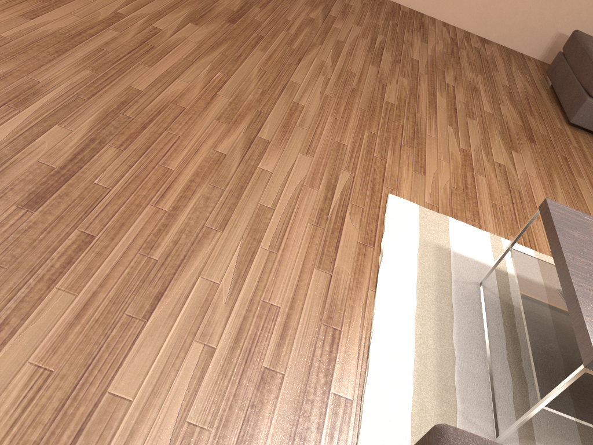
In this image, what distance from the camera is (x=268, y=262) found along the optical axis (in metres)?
2.19

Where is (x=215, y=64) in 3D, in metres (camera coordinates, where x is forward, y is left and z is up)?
(3.42, 0.54, 1.05)

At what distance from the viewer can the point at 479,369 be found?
2.10 metres

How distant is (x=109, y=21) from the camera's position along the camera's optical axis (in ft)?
11.2

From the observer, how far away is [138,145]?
2.52 metres

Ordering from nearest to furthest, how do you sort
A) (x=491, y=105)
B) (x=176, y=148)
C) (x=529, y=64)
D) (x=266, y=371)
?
(x=266, y=371)
(x=176, y=148)
(x=491, y=105)
(x=529, y=64)

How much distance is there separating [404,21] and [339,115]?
2719 millimetres

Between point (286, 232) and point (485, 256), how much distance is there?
3.60 ft

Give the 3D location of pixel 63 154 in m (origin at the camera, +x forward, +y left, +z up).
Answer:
(2.30, 1.04, 0.30)

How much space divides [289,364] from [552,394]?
0.87 metres

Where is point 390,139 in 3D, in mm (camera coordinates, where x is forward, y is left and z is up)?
(3380, -619, 543)

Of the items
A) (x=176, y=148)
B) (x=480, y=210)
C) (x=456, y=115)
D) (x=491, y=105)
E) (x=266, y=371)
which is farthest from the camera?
(x=491, y=105)

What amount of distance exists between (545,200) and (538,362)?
2.30 ft

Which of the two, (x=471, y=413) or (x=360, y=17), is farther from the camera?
(x=360, y=17)

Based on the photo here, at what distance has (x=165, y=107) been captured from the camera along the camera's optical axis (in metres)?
2.84

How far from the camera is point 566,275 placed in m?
1.82

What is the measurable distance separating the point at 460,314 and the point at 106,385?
4.95 ft

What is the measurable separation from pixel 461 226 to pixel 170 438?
1949 mm

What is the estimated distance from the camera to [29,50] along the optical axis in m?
2.85

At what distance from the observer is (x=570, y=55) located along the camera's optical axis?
5.09 m

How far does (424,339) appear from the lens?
2.13 metres

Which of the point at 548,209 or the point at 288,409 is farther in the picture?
the point at 548,209

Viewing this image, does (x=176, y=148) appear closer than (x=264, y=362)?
No
